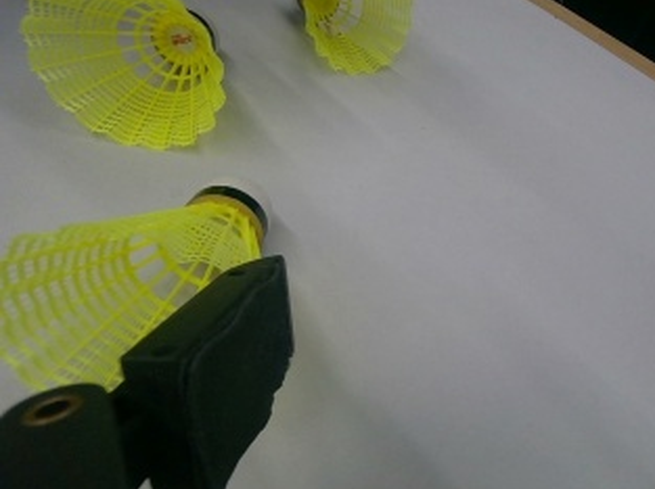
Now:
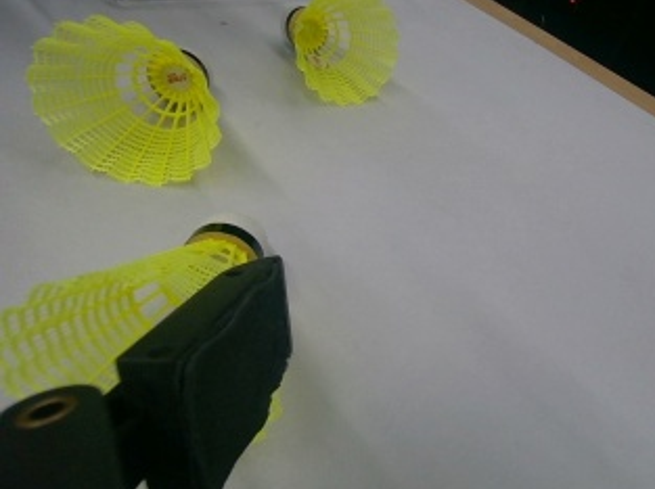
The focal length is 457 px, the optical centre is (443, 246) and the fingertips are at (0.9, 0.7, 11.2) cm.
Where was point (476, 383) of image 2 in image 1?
[483, 365]
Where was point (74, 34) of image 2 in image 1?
out of view
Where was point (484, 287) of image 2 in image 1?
[493, 266]
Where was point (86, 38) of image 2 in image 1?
out of view
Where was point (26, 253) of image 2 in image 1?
[22, 213]
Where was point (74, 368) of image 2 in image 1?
[64, 331]
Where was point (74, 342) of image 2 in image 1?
[65, 304]
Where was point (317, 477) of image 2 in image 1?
[318, 454]
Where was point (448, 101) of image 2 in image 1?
[464, 73]
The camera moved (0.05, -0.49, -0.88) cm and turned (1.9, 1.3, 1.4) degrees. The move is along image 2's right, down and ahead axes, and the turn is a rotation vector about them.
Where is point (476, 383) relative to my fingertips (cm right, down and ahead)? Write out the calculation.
Same point in image 1: (483, 365)
Lens distortion: small
With the camera's turn undone = (483, 365) rotated by (-1.9, -1.3, -1.4) degrees = (476, 380)
Parallax in y = 380 - 383 = -3 px, too small to triangulate
Depth ≈ 17.2 cm
Right of the camera = (x - centre x) · depth / focal length = (476 - 443) · 17.2 / 457 = 1.2 cm
Down from the camera = (y - centre y) · depth / focal length = (383 - 246) · 17.2 / 457 = 5.2 cm
Offset = (right, down, depth) - fingertips = (1.2, 5.2, 17.2) - (0.9, 0.7, 11.2) = (0.3, 4.5, 6.0) cm
Would the fingertips close on that exact spot? no
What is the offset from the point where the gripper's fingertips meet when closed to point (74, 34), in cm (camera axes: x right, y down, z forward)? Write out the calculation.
Same point in image 1: out of view, so can't triangulate
Depth ≈ 16.6 cm
Right of the camera = (x - centre x) · depth / focal length = (74 - 443) · 16.6 / 457 = -13.4 cm
Down from the camera = (y - centre y) · depth / focal length = (34 - 246) · 16.6 / 457 = -7.7 cm
Offset = (right, down, depth) - fingertips = (-13.4, -7.7, 16.6) - (0.9, 0.7, 11.2) = (-14.3, -8.4, 5.4) cm
Would the fingertips close on that exact spot? no
